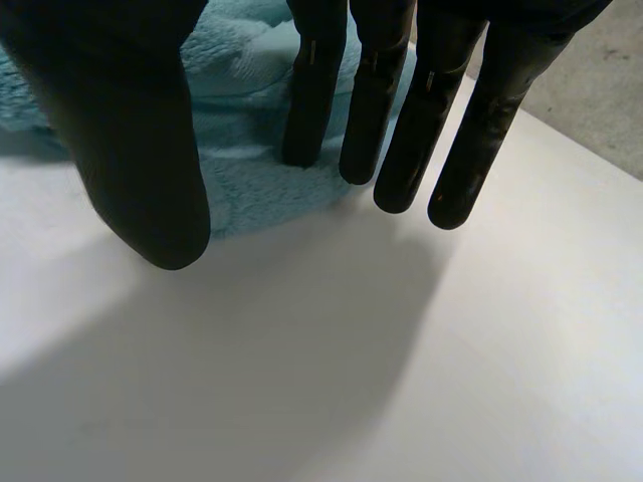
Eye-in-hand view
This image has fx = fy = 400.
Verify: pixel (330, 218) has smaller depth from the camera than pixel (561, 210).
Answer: yep
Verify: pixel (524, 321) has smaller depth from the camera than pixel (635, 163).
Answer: yep
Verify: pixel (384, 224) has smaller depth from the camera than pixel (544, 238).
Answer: yep
